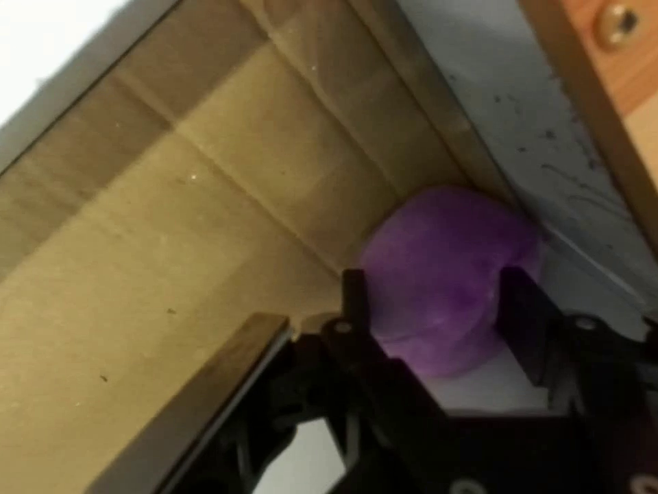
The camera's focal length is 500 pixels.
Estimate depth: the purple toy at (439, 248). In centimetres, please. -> 16.2 cm
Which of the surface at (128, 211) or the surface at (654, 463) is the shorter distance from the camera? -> The surface at (654, 463)
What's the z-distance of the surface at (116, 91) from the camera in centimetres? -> 14.8 cm
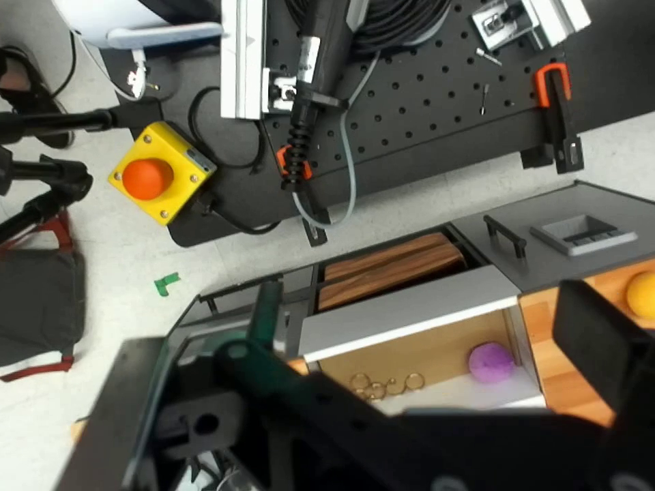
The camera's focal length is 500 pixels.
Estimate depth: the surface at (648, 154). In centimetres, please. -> 131.5 cm
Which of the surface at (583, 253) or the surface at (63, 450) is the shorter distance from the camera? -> The surface at (583, 253)
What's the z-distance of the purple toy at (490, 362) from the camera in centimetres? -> 81.7 cm
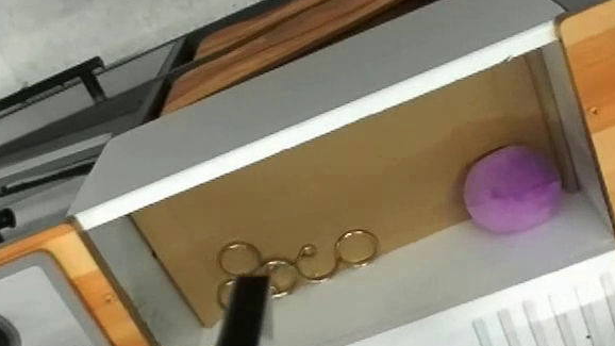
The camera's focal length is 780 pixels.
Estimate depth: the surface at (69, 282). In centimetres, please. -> 54.7 cm
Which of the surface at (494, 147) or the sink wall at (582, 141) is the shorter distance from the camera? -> The sink wall at (582, 141)
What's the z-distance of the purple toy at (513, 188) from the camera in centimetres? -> 57.3 cm
